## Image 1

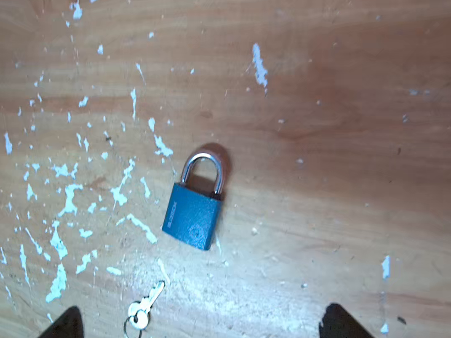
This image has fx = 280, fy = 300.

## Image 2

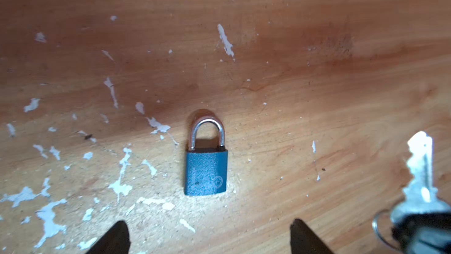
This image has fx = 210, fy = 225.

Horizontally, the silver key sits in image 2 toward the right.
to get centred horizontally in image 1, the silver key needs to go right.
